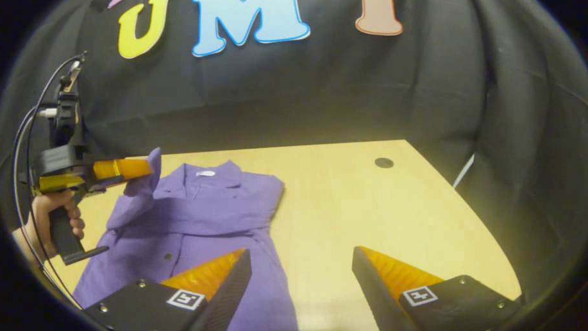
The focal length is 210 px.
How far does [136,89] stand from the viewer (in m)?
0.540

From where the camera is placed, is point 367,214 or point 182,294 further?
point 367,214

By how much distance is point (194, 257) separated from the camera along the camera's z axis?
0.968ft

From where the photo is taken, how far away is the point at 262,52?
1.566ft

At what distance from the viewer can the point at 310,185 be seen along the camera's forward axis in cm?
47.5

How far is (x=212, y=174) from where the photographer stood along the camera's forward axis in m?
0.520

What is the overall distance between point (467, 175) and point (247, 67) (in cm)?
84.7

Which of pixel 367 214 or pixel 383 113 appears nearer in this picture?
pixel 367 214

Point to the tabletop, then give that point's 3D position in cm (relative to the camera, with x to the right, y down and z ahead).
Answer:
[377,211], at (16.6, 10.6, 38.0)

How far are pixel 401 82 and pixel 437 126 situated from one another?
20.7 cm

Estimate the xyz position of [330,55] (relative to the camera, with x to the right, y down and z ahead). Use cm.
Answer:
(9.7, -33.9, 48.1)

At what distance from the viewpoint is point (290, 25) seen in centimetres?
42.2

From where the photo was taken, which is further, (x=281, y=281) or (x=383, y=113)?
(x=383, y=113)

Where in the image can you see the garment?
[191,230]

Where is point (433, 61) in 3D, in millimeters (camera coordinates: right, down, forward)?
(422, -357, 444)

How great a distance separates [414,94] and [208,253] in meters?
0.715

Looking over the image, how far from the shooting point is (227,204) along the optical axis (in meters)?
0.405

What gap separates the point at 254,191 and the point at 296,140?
0.907 feet

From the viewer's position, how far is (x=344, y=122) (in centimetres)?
61.1
